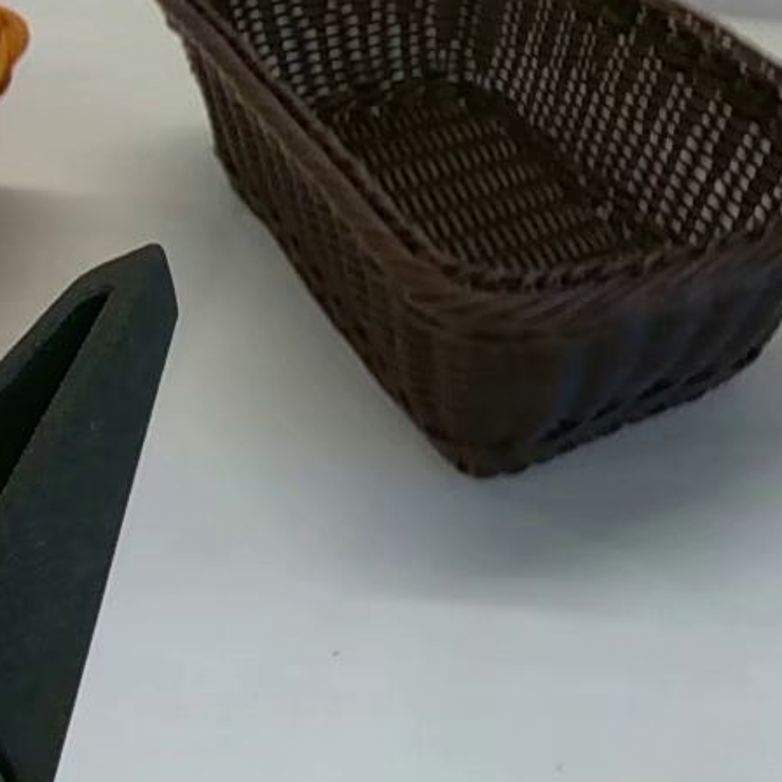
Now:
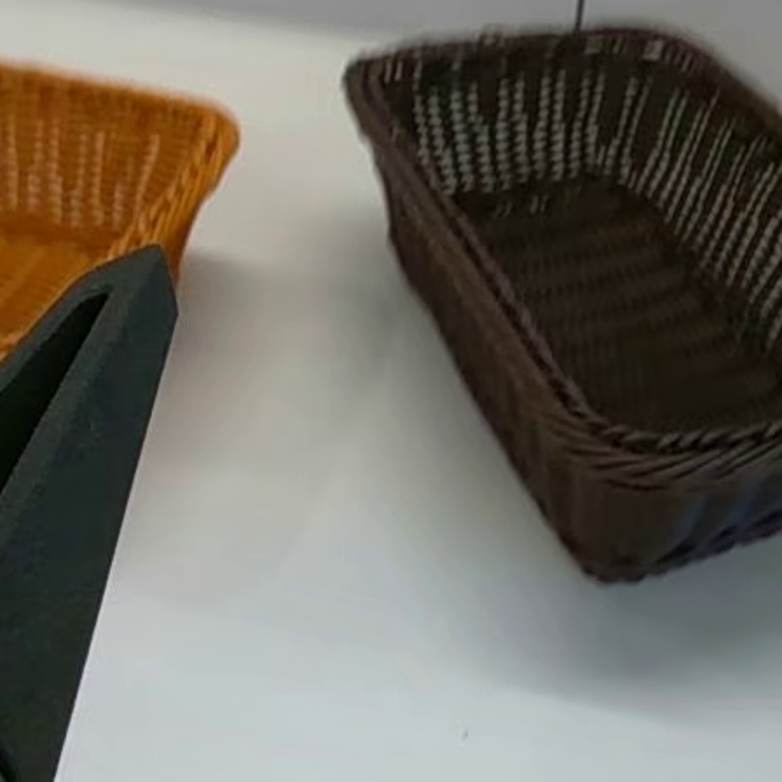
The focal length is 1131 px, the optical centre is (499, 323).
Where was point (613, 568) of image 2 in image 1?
[489, 455]
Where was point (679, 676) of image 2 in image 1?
[573, 564]
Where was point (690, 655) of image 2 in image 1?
[582, 541]
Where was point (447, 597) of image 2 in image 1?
[303, 509]
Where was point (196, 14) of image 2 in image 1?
out of view
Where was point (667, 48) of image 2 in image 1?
out of view
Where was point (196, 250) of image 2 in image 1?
out of view
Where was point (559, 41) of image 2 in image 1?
out of view
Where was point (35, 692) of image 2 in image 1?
on the gripper
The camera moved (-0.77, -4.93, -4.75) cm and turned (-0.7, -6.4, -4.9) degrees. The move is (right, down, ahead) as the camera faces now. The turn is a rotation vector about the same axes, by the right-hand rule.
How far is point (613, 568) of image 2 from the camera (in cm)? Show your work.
Match in image 1: (489, 455)
Lens distortion: small
Without the rotation = (489, 455) rotated by (0.7, 6.4, 4.9) degrees = (605, 446)
Parallax in y = 446 - 568 = -122 px
Pixels from centre = 446 - 323 = 123 px
Depth = (focal length * move down - pixels from centre * move ahead) / parallax = (1131 * (-4.93) - 123 * (-4.75)) / (-122) = (-5575.83 - (-584.25)) / (-122) = -4991.58 / (-122) = 40.9 cm
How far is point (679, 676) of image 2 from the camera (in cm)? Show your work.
Match in image 1: (573, 564)
Lens distortion: small
Without the rotation = (573, 564) rotated by (0.7, 6.4, 4.9) degrees = (680, 563)
Parallax in y = 563 - 676 = -113 px
Pixels from centre = 563 - 323 = 240 px
Depth = (focal length * move down - pixels from centre * move ahead) / parallax = (1131 * (-4.93) - 240 * (-4.75)) / (-113) = (-5575.83 - (-1140)) / (-113) = -4435.83 / (-113) = 39.3 cm
